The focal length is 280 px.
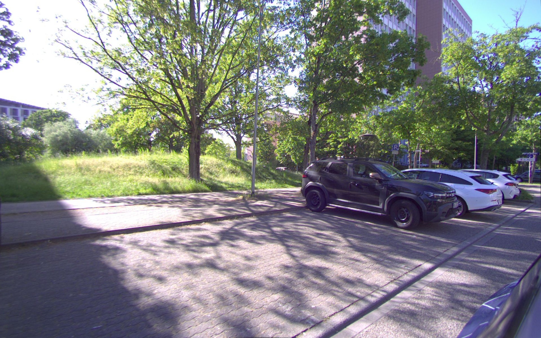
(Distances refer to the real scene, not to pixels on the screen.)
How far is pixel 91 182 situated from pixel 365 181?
444 inches

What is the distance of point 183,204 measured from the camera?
8.50 m

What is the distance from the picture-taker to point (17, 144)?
2492cm

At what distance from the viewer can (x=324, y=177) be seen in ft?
27.4

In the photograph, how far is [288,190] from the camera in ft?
46.0

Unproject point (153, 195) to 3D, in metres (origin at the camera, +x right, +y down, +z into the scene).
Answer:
(-4.52, 1.12, 11.10)

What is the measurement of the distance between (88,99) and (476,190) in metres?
15.5

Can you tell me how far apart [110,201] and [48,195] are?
8.62ft

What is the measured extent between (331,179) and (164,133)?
34.2 metres

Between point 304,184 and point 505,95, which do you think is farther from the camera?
point 505,95

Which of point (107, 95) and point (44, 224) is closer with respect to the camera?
point (44, 224)

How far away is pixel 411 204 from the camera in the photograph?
21.4 ft

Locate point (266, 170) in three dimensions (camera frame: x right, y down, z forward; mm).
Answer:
(-28, 354, 21430)

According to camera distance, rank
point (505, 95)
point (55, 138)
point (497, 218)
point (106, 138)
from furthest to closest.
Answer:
point (106, 138)
point (55, 138)
point (505, 95)
point (497, 218)

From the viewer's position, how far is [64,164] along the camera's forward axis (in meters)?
14.2

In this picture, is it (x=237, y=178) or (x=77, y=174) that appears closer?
(x=77, y=174)

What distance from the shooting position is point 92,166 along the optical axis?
47.4 ft

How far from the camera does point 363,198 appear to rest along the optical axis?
745 cm

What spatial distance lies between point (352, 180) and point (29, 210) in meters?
8.35

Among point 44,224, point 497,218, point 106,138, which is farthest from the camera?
point 106,138

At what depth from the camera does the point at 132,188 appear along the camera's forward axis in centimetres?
1177

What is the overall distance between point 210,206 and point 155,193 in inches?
173

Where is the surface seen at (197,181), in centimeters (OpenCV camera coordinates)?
(-357, 78, 1429)
